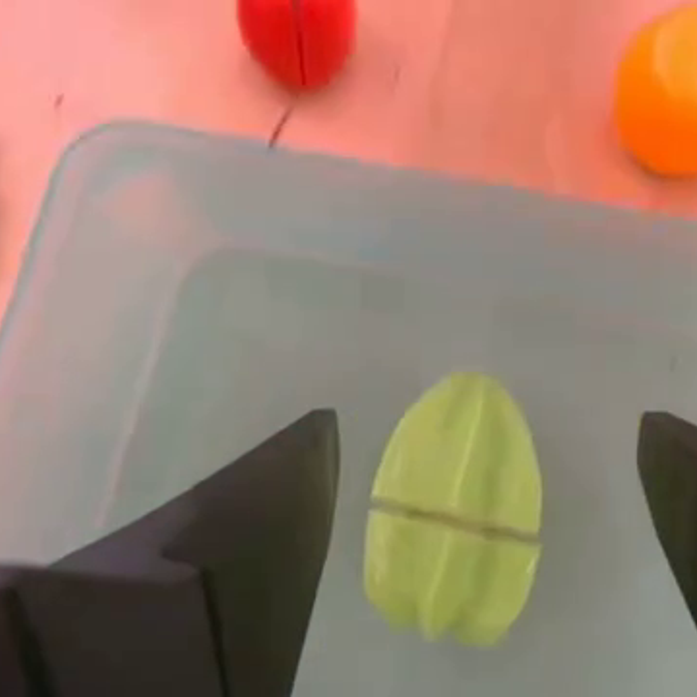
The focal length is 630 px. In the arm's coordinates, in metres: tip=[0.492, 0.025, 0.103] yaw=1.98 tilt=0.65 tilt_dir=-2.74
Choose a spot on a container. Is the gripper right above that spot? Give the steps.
Container: pixel (262, 283)
Spot straight below the gripper: (453, 483)
Error right in the picture ≈ -0.067 m
Error up in the picture ≈ 0.073 m
Picture right, in the arm's axes = (cos(yaw), sin(yaw)) = (cos(1.98), sin(1.98)) = (-0.398, 0.917)
Picture up, in the arm's axes = (-sin(yaw), cos(yaw)) = (-0.917, -0.398)
Move = error right * picture right + error up * picture up = -0.067 * (-0.398, 0.917) + 0.073 * (-0.917, -0.398) = (-0.040, -0.090) m
Goal = tip + move = (0.492, 0.025) + (-0.040, -0.090) = (0.452, -0.065) m
Length of the move = sqrt((-0.040)^2 + (-0.090)^2) = 0.098 m
Lined up (within 0.02 m)? 0.098 >= 0.02, so no
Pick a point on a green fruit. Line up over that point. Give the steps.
Green fruit: pixel (452, 548)
Spot straight below the gripper: (453, 483)
Error right in the picture ≈ -0.001 m
Error up in the picture ≈ -0.017 m
Picture right, in the arm's axes = (cos(yaw), sin(yaw)) = (cos(1.98), sin(1.98)) = (-0.398, 0.917)
Picture up, in the arm's axes = (-sin(yaw), cos(yaw)) = (-0.917, -0.398)
Move = error right * picture right + error up * picture up = -0.001 * (-0.398, 0.917) + (-0.017) * (-0.917, -0.398) = (0.016, 0.006) m
Goal = tip + move = (0.492, 0.025) + (0.016, 0.006) = (0.508, 0.031) m
Length of the move = sqrt(0.016^2 + 0.006^2) = 0.017 m
Lined up before moving (within 0.02 m)? 0.017 < 0.02, so yes
